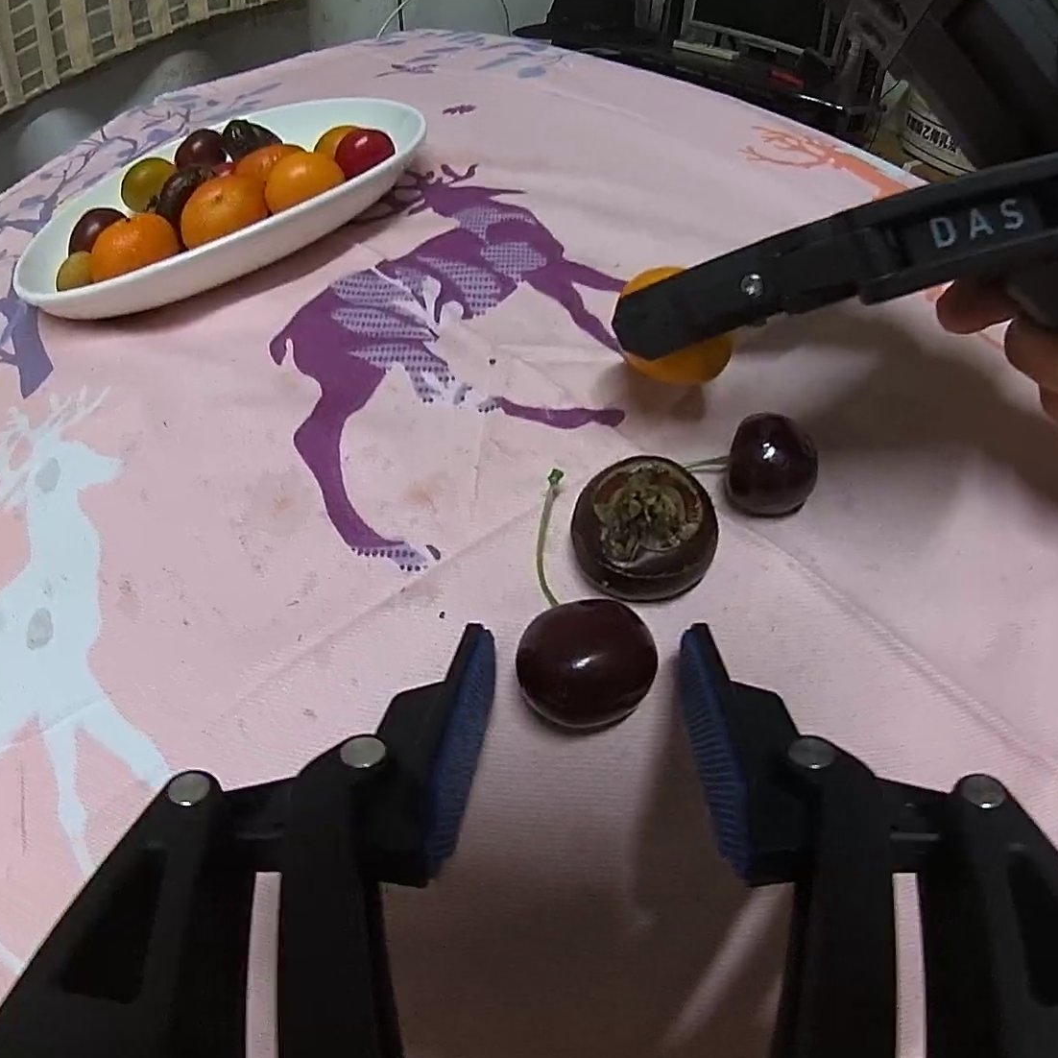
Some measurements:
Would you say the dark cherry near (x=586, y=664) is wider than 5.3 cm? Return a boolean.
False
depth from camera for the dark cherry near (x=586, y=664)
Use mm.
It's roughly 114 mm from the lens.
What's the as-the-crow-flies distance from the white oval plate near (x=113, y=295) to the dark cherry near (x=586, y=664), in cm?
They're about 23.2 cm apart.
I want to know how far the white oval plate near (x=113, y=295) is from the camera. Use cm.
Its depth is about 17.4 cm.
